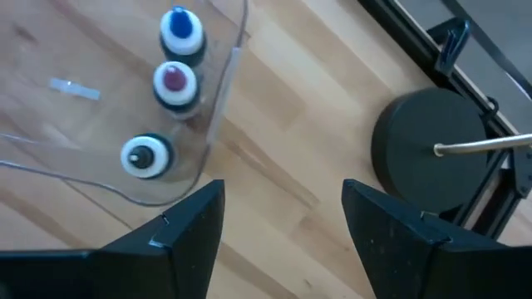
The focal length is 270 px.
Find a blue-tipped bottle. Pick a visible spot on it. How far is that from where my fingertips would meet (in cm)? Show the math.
Where the fingertips would meet: at (291, 194), depth ≈ 10.9 cm
Blue-tipped bottle: at (181, 36), depth ≈ 18.3 cm
Forward = object depth − fingertip depth = 18.3 − 10.9 = 7.4 cm
Right of the fingertips ≈ -6.7 cm
Down from the fingertips ≈ -9.5 cm
Total distance = √(forward² + right² + down²) = √(7.4² + (-6.7)² + (-9.5)²) = 13.8 cm
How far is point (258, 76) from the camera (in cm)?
29.6
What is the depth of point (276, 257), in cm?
29.9
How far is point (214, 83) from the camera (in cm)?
28.4
